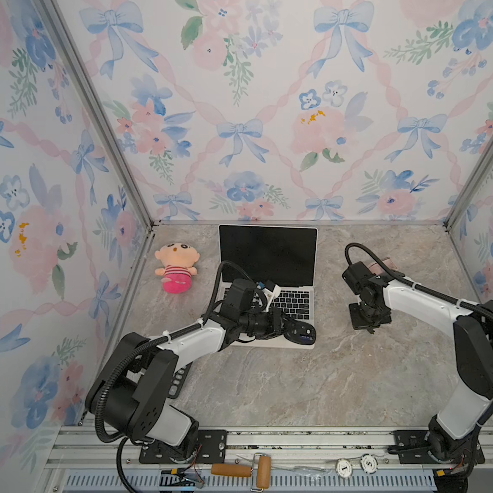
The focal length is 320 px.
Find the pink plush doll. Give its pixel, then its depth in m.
(178, 260), 1.035 m
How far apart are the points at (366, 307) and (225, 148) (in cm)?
66.4
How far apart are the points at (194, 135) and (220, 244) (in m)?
0.35
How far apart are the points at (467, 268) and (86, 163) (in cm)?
129.4
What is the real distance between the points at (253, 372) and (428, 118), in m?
0.90
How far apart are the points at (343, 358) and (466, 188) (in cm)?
74.5
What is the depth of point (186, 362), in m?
0.55
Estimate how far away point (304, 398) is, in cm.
82.8
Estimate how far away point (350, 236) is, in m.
1.19
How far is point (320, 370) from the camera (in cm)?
87.5
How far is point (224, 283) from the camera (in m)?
1.04
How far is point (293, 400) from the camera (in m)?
0.83
